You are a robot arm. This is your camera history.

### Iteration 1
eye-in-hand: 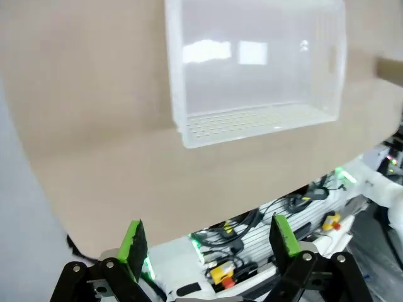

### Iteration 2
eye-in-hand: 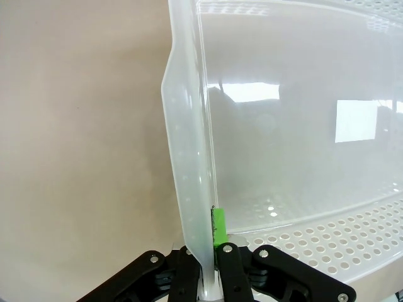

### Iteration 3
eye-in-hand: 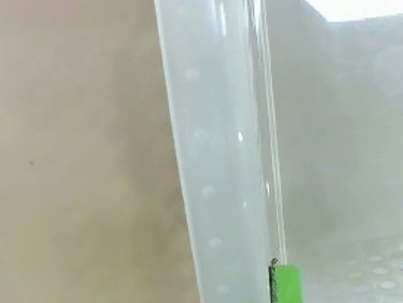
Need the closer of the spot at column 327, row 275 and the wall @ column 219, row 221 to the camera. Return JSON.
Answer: {"result": "wall @ column 219, row 221"}
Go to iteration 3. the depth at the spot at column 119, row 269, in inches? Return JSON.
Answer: {"result_in": 7.4}
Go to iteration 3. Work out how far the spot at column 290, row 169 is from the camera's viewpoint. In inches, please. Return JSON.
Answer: {"result_in": 6.9}
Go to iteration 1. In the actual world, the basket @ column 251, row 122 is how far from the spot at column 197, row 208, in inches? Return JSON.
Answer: {"result_in": 7.8}
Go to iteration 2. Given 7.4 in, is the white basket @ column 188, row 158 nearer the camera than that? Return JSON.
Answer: {"result": true}
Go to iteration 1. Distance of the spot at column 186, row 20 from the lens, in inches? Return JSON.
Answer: {"result_in": 11.1}
